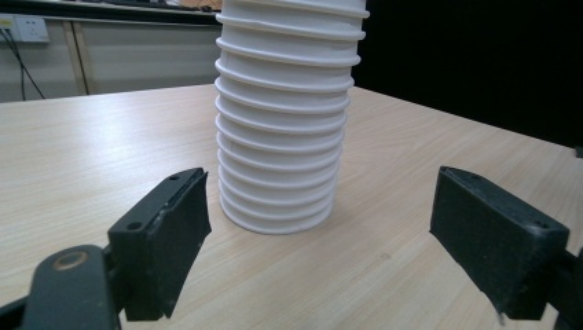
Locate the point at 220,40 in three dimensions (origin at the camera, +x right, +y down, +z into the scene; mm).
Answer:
(-40, -70, 168)

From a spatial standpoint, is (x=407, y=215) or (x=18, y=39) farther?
(x=18, y=39)

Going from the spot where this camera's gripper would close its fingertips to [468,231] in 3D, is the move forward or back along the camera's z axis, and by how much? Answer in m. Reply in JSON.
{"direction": "back", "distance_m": 0.031}

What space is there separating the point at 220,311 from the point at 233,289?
1.4cm

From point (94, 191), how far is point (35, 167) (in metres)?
0.071

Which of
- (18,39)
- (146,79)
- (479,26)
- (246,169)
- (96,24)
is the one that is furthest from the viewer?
(146,79)

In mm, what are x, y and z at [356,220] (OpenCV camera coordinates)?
(48, 41, 222)

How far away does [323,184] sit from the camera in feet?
0.653

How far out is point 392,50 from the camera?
74.8 cm

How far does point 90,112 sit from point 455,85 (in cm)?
70.2

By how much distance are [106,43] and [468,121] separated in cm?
145.9

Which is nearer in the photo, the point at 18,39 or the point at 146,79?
the point at 18,39

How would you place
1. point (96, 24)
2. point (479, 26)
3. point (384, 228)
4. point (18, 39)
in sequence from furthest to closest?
point (96, 24) → point (18, 39) → point (479, 26) → point (384, 228)

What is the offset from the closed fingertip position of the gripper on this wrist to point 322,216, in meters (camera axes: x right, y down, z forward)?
(0.012, 0.029, 0.099)

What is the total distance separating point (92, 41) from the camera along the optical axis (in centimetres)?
127.3

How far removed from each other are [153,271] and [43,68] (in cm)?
154.9

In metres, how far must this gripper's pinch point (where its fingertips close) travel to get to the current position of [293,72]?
0.069

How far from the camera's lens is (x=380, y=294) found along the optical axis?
16.4 cm

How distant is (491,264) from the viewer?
0.074 metres

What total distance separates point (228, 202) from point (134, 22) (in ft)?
4.850

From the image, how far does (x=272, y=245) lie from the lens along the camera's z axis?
7.51 inches

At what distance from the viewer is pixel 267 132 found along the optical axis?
0.169 meters

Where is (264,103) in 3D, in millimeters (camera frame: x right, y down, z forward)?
(-14, -33, 160)

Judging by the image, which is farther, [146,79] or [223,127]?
[146,79]

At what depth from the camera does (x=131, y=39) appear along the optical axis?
136.7 cm

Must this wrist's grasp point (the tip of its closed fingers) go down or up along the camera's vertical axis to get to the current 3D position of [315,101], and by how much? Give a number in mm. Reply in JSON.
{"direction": "up", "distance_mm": 43}

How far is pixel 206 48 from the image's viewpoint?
5.352ft
